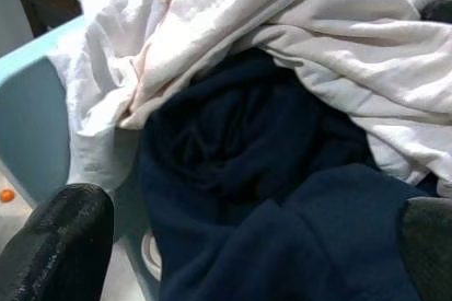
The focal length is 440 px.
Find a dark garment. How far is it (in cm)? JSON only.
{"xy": [274, 209], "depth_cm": 20.9}
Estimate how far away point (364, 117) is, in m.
0.217
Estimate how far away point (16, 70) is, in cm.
28.9
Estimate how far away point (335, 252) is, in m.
0.188
